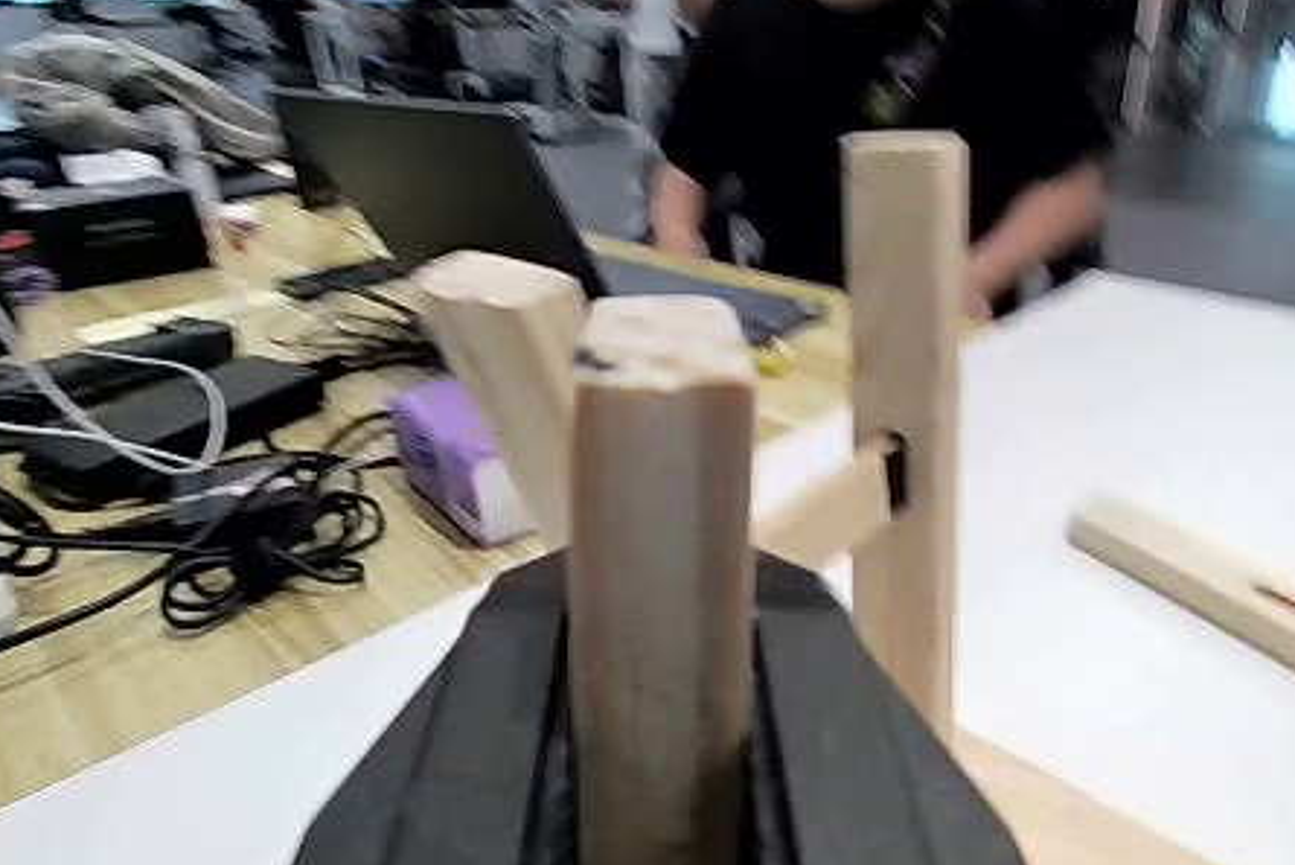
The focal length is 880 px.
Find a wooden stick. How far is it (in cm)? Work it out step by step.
Pixel: (662, 362)
Edges: (577, 758), (740, 758)
Size in pixels = 740 - 577 = 163 px
True size: about 1.2 cm
Distance from the camera = focal length * true size / size in pixels = 880 * 1.2 / 163 = 6.5 cm
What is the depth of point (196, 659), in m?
0.47
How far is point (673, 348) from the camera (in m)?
0.06
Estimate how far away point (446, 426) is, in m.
0.56
